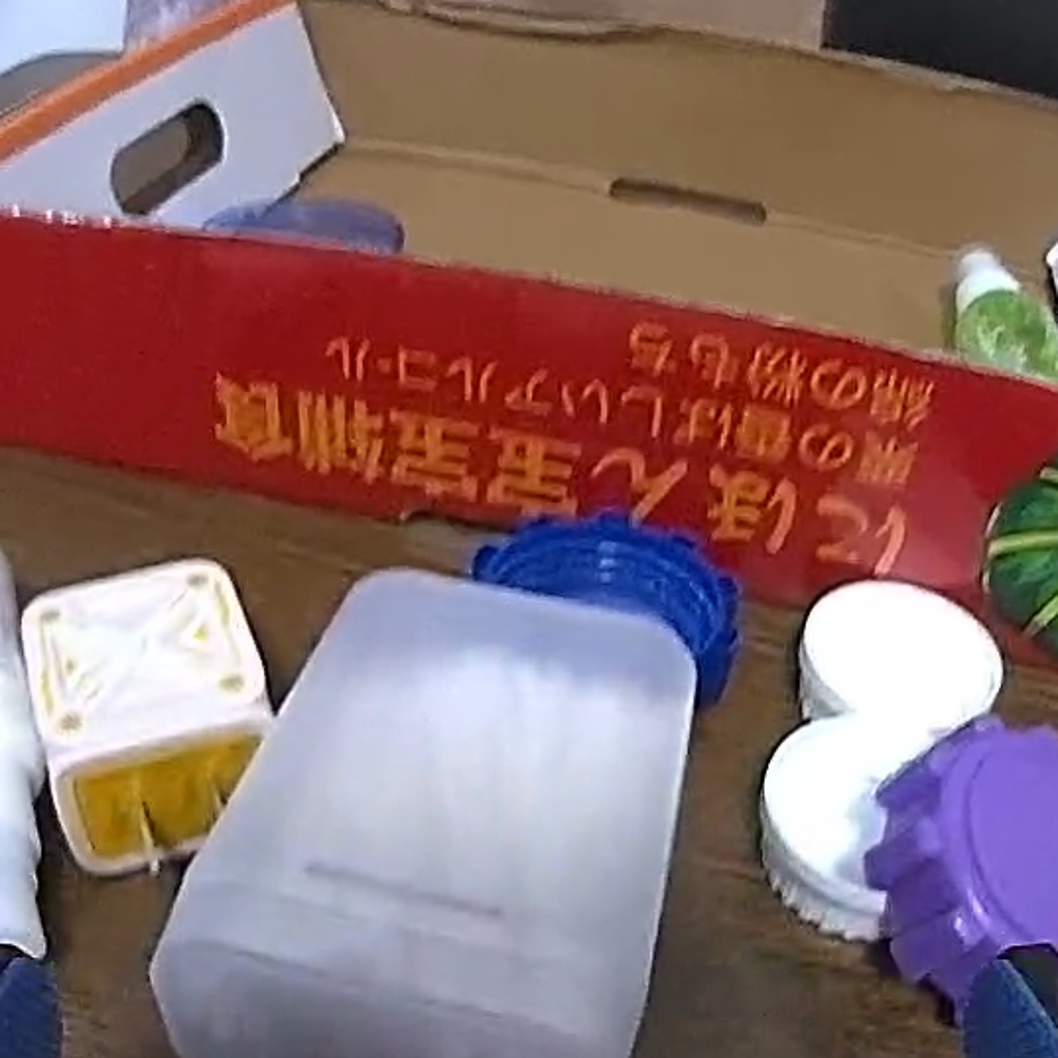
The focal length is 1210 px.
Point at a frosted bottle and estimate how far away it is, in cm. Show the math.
Position in the image: (444, 861)
Endpoints: (230, 803), (661, 916)
Span in pixels = √((661 - 230)² + (916 - 803)²) = 446 px
True span ≈ 6.0 cm
Distance = focal length × true span / span in pixels = 1210 × 6.0 / 446 = 16.3 cm
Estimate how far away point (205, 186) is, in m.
0.365
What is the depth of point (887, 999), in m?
0.186
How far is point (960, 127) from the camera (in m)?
0.376
